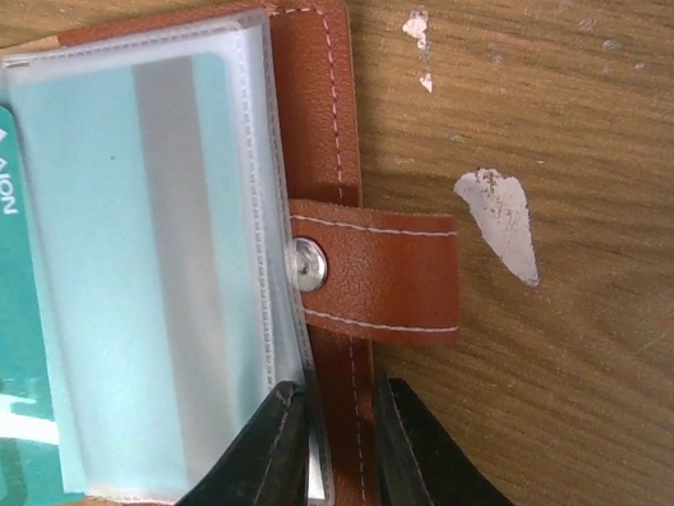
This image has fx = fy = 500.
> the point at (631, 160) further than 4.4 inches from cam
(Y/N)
N
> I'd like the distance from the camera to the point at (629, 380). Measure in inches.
about 3.4 inches
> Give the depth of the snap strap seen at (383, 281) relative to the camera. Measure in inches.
about 3.2 inches
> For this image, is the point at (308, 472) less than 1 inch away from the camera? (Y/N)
N
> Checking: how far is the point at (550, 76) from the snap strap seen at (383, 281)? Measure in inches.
about 1.8 inches
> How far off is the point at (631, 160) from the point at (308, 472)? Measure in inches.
about 3.1 inches
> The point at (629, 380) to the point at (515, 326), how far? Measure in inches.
about 0.8 inches
